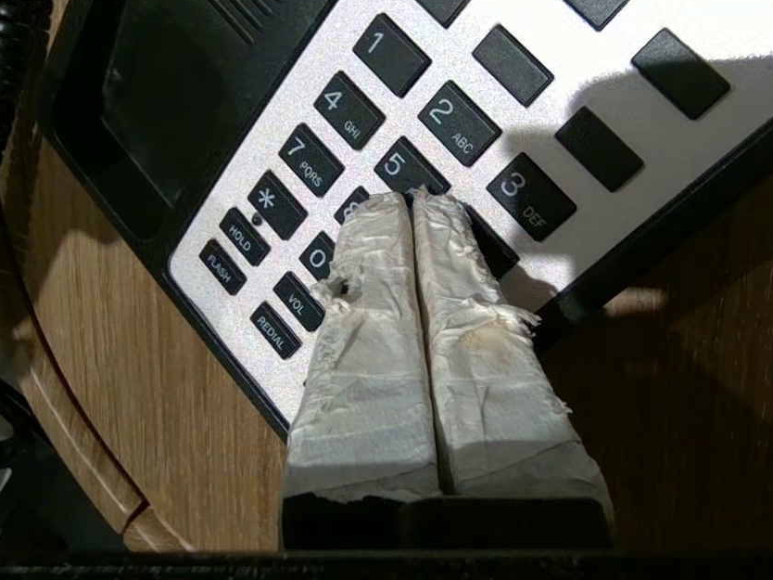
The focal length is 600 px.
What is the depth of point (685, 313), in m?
0.152
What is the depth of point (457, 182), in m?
0.128
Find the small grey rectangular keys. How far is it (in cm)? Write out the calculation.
Location: (354, 112)
Opposite edges: (332, 126), (365, 94)
Span in the image = √((365 − 332)² + (126 − 94)²) = 46 px
True span ≈ 1.1 cm
Depth = focal length × true span / span in the image = 600 × 1.1 / 46 = 14.3 cm
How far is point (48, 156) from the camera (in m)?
0.236
